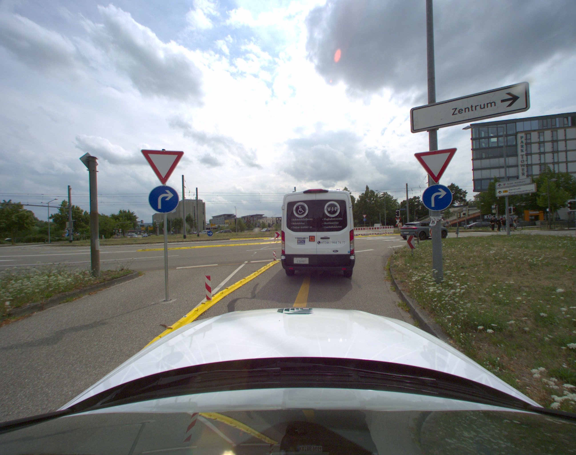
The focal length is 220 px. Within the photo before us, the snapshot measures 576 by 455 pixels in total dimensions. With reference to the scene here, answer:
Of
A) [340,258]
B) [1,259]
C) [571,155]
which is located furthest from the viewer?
[571,155]

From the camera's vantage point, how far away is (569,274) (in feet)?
16.8

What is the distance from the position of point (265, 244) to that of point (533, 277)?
14730 mm

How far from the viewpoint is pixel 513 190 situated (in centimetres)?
1813

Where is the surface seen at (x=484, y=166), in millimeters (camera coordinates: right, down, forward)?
(54293, -16664, 60708)

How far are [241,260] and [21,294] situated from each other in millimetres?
6420

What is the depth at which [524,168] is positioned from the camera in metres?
58.7

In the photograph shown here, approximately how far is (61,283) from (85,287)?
473 millimetres

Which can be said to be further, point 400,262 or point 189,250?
point 189,250

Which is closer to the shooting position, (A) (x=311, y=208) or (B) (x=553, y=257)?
(A) (x=311, y=208)

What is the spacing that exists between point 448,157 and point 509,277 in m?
3.11

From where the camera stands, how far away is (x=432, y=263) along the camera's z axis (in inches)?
271

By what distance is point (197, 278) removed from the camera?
658 cm

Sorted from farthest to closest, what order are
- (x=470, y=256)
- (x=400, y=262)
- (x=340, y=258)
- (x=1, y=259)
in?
(x=1, y=259) → (x=470, y=256) → (x=400, y=262) → (x=340, y=258)

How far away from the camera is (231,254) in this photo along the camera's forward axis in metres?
11.9

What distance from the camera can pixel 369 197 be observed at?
58622mm

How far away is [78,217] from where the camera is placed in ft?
182

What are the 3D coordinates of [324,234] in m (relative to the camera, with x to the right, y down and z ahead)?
(0.83, 0.21, 5.49)

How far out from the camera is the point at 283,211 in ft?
18.9

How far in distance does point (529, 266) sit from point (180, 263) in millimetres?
12160

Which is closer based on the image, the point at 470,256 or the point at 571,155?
the point at 470,256

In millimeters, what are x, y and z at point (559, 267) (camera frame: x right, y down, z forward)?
(7225, 1093, 5820)

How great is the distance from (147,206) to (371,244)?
1413cm
